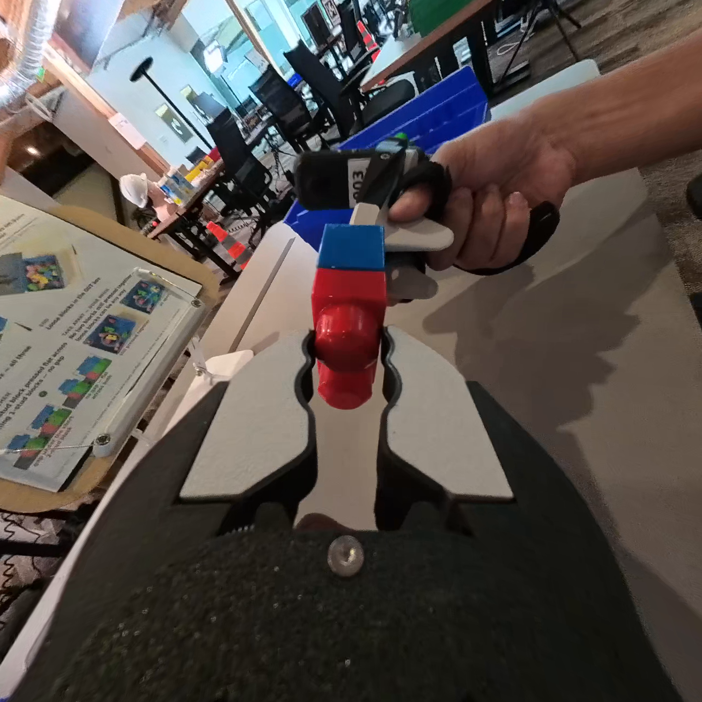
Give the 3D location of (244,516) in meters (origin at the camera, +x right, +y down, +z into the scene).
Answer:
(-0.023, 0.035, 0.063)

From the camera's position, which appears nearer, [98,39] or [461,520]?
[461,520]

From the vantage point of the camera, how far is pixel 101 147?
195.26 inches

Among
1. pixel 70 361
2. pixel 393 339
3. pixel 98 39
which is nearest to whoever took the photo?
pixel 393 339

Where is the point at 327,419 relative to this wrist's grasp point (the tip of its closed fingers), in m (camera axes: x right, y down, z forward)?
(-0.026, 0.087, 0.190)

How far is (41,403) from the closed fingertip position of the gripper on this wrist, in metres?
0.37

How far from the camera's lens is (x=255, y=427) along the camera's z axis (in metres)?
0.08

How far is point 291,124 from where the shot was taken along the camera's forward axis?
3.24 meters

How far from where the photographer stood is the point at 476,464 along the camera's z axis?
2.68 inches

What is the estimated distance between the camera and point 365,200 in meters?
0.17

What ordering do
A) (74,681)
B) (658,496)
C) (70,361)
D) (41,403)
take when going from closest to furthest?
1. (74,681)
2. (658,496)
3. (41,403)
4. (70,361)

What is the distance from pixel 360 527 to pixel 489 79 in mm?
2442

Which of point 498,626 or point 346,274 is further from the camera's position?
point 346,274

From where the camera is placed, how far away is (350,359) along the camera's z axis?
0.12 metres

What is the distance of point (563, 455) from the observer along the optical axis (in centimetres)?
19.9

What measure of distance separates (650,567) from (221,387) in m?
0.23

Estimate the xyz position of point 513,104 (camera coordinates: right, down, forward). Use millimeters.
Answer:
(270, -411, 491)

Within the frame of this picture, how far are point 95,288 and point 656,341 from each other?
1.848ft

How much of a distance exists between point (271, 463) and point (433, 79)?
9.438ft

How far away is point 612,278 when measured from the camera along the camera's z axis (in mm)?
245

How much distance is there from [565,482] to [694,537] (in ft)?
0.55

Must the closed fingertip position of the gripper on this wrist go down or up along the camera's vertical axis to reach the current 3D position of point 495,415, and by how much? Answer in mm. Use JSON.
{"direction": "down", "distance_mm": 27}

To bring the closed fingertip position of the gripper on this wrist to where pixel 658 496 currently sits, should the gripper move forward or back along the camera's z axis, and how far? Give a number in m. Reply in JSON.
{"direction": "forward", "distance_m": 0.022}

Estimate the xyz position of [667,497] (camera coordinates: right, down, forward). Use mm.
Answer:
(175, 81, 163)

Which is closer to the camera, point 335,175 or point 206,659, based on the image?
point 206,659

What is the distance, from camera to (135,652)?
0.04 metres

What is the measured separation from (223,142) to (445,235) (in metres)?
3.08
